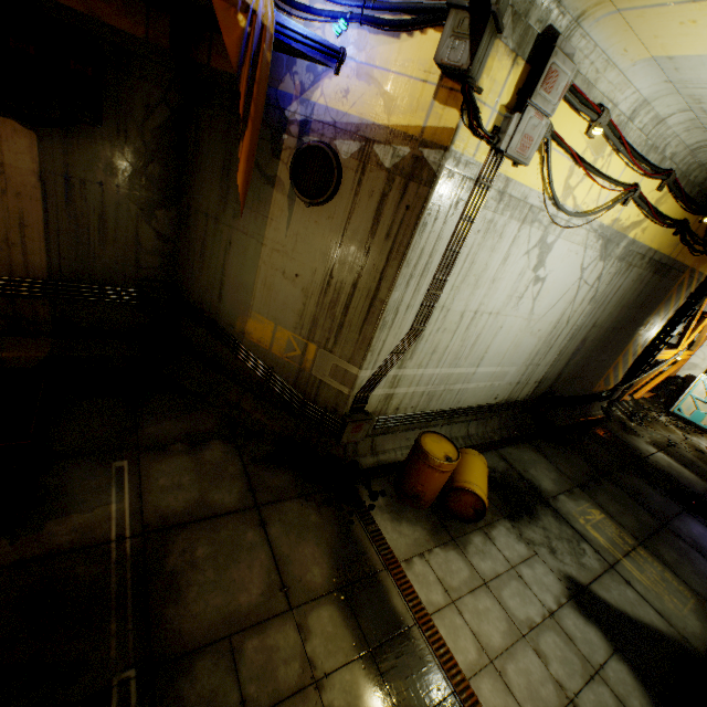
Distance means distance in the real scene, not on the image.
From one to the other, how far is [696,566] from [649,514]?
1.23 metres

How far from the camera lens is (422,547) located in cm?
573

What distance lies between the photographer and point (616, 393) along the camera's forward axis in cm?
1288

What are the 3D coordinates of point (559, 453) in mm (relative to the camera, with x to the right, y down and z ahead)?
(5610, 2722, 9625)

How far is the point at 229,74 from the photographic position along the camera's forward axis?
5152 millimetres

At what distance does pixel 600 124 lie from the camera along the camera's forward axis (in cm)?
514

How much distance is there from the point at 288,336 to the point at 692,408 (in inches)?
707

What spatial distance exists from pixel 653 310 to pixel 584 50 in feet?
29.2

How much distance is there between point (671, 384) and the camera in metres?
16.1

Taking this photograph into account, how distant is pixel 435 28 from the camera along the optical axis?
3986mm

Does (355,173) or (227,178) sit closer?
(355,173)

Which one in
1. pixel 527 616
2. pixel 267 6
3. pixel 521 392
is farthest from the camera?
pixel 521 392

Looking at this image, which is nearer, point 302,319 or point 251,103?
point 251,103

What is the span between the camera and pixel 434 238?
4969 millimetres

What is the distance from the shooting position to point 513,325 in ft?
23.7

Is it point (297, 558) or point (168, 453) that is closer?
point (297, 558)

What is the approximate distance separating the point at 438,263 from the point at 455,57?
7.74ft

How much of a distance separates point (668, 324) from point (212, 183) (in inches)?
549

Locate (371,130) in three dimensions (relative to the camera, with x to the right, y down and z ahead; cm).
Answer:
(24, -289, 459)

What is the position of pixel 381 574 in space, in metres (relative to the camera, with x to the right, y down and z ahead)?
(0.41, 3.21, 5.12)

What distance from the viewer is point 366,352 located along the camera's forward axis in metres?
5.66

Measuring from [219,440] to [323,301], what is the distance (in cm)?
310

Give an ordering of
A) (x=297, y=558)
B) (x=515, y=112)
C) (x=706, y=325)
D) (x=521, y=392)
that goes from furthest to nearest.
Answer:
1. (x=706, y=325)
2. (x=521, y=392)
3. (x=297, y=558)
4. (x=515, y=112)
